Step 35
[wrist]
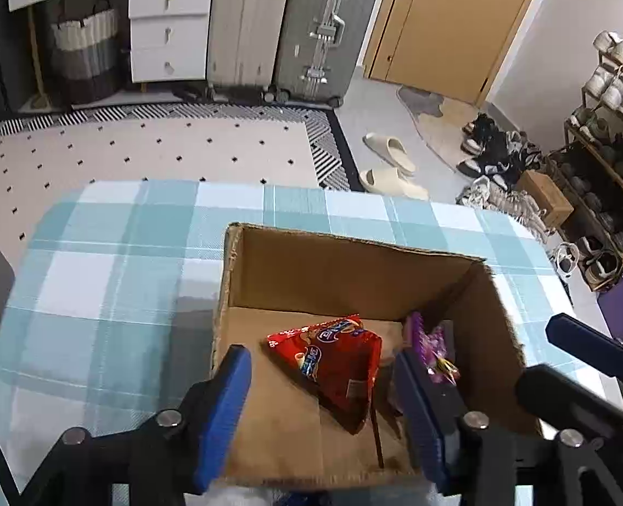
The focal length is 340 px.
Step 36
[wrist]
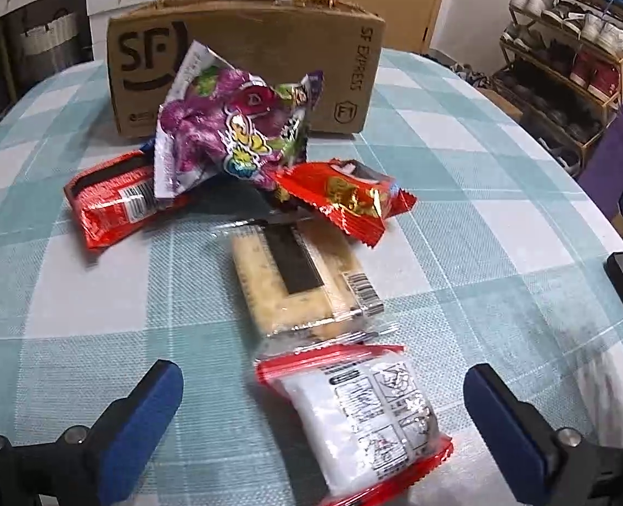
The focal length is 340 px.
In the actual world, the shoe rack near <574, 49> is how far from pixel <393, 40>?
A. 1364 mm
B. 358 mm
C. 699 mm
A.
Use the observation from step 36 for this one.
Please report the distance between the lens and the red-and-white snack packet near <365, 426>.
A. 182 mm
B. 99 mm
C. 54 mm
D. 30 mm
B.
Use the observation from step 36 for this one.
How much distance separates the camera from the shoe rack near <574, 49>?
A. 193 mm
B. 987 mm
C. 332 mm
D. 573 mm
B.
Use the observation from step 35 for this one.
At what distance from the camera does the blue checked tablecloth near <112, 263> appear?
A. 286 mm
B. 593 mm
A.
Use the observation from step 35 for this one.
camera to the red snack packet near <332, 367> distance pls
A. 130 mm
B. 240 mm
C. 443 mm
B.
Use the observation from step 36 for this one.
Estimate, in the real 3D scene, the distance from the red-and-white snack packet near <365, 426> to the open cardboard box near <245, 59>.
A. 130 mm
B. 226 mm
B.
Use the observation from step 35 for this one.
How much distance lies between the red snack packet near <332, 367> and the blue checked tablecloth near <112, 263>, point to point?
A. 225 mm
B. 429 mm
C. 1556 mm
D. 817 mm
A.
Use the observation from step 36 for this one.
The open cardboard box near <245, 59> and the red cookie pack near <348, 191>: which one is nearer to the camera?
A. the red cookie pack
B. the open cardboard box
A.
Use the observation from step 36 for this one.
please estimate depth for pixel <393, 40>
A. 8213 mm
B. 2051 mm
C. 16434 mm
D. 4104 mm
B.
